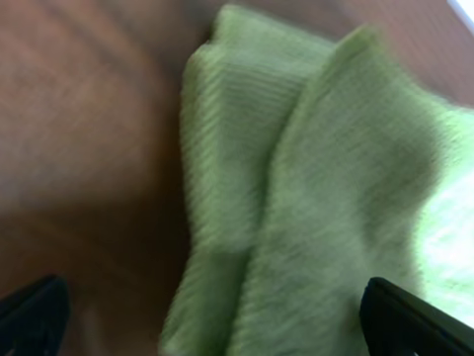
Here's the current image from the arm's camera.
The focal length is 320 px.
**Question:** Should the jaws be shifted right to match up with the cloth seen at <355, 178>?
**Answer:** yep

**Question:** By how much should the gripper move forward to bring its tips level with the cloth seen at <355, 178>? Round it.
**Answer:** Around 1 in to go.

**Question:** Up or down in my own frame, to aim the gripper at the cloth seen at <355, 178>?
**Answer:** Move up.

